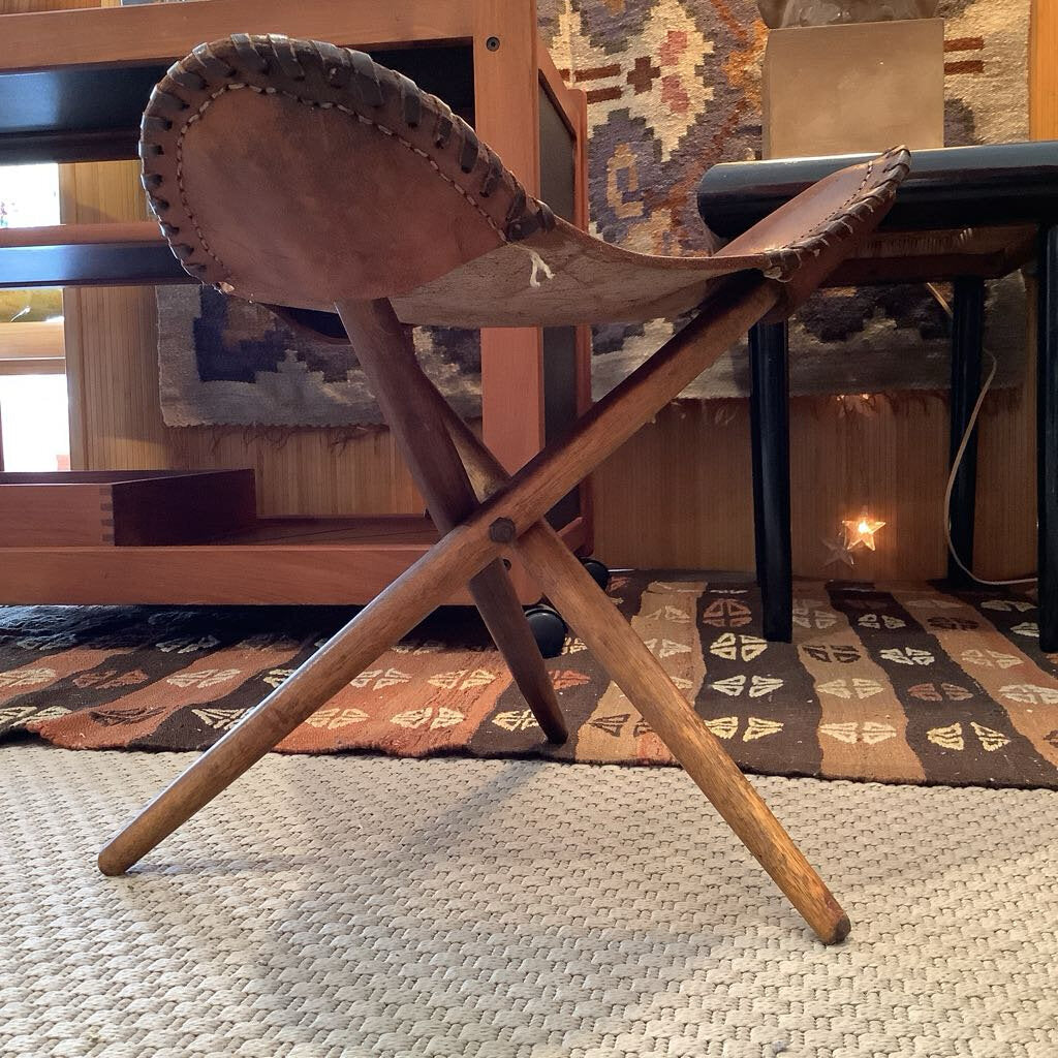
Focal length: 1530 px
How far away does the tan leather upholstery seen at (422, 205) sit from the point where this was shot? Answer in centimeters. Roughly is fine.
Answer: 75
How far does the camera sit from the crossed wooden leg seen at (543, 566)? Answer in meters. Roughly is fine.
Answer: 0.87
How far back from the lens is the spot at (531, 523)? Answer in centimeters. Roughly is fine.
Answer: 87
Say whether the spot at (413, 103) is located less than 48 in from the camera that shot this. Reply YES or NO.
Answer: YES
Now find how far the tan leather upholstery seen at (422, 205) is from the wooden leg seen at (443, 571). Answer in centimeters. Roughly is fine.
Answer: 22
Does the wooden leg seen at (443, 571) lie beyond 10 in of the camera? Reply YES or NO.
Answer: YES
